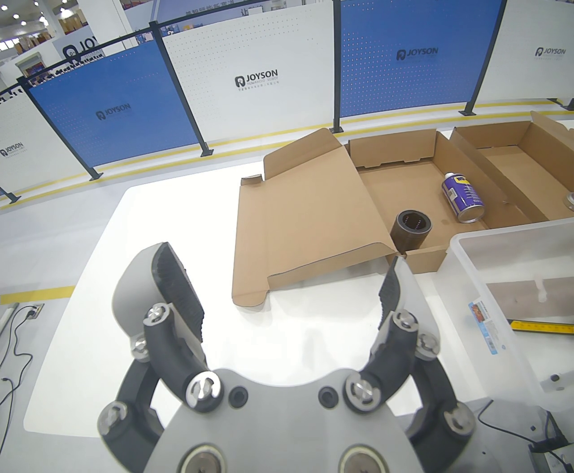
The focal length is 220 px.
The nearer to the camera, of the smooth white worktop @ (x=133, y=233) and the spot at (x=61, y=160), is the smooth white worktop @ (x=133, y=233).
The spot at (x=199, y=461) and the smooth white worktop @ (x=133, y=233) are 580 mm apart.
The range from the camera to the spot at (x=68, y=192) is 2456 mm.
